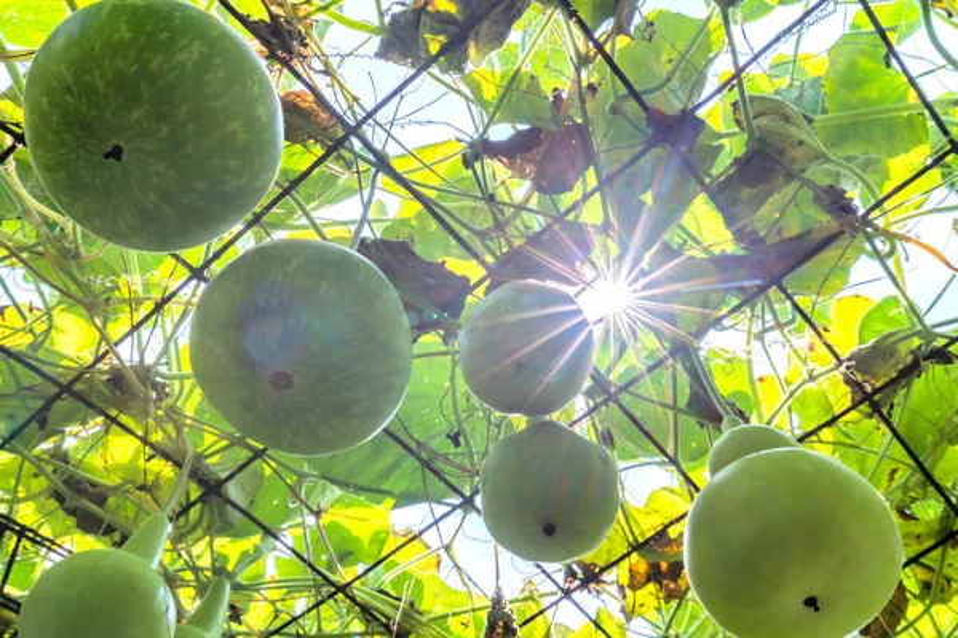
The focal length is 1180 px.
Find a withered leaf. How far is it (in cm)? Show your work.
Pixel: (765, 165)
Opposite edges: (732, 233), (794, 107)
Span in pixels = sqrt((794 - 732)^2 + (233 - 107)^2) = 140 px
Physical span ≈ 15.1 cm
Depth = focal length * physical span / span in pixels = 1180 * 15.1 / 140 = 127.3 cm
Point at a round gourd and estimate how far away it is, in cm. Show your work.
Pixel: (302, 346)
Opposite edges: (205, 289), (399, 402)
Span in pixels = sqrt((399 - 205)^2 + (402 - 289)^2) = 225 px
Physical span ≈ 20.8 cm
Depth = focal length * physical span / span in pixels = 1180 * 20.8 / 225 = 109.1 cm
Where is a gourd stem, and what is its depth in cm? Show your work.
Pixel: (709, 383)
Opposite edges: (690, 348), (727, 417)
Span in pixels = sqrt((727 - 690)^2 + (417 - 348)^2) = 78 px
Physical span ≈ 8.4 cm
Depth = focal length * physical span / span in pixels = 1180 * 8.4 / 78 = 127.1 cm
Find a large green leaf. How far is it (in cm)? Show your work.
Pixel: (867, 91)
Opposite edges: (845, 34), (886, 157)
Span in pixels = sqrt((886 - 845)^2 + (157 - 34)^2) = 130 px
Physical span ≈ 15.8 cm
Depth = focal length * physical span / span in pixels = 1180 * 15.8 / 130 = 143.4 cm
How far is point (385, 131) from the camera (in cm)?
129.2
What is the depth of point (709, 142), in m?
1.325
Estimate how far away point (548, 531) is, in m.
1.187
